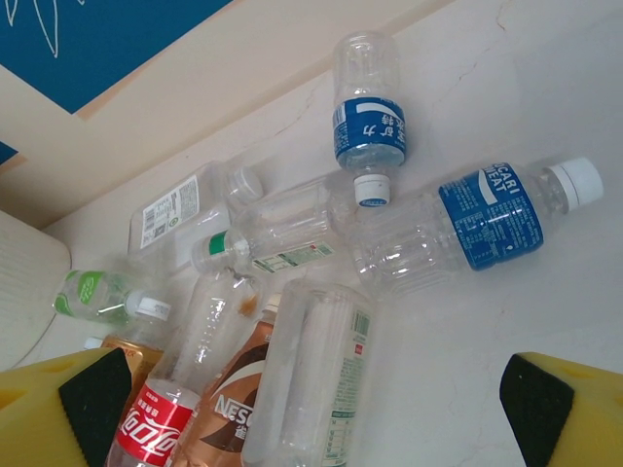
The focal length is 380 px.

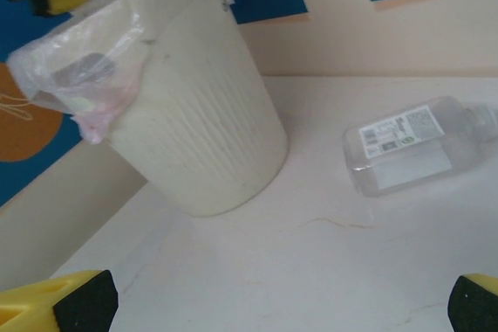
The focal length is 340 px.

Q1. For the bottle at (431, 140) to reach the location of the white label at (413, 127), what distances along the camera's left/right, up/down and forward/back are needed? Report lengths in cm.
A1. left 0.8 / up 1.7 / forward 2.6

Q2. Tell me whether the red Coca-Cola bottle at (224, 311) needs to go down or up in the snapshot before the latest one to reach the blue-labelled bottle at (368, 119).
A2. up

